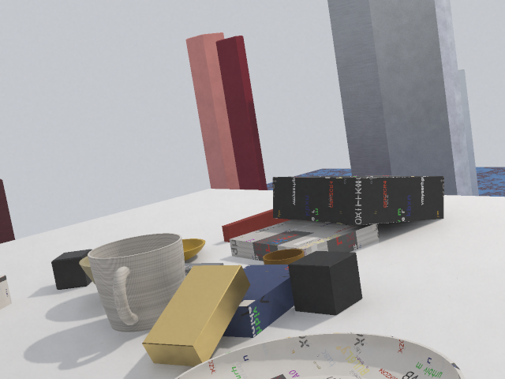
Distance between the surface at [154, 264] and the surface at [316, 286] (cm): 13.3
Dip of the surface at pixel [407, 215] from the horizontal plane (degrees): 90
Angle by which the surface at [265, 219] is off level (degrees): 89
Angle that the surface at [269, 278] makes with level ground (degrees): 0
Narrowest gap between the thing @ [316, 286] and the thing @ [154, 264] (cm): 9.5
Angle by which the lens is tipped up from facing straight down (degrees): 82
